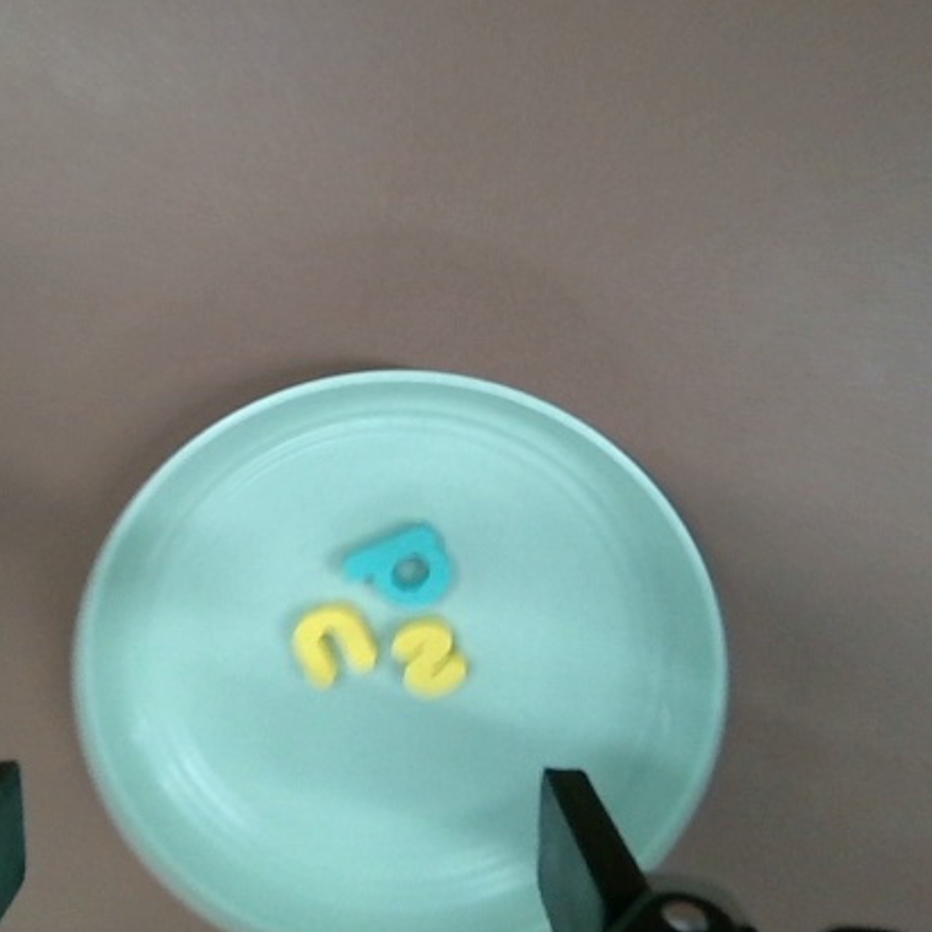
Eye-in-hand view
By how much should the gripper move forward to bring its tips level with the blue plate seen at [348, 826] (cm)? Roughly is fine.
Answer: 13 cm
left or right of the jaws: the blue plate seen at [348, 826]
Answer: right
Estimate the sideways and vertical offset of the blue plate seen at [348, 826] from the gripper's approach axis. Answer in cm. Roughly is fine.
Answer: right: 1 cm; down: 8 cm
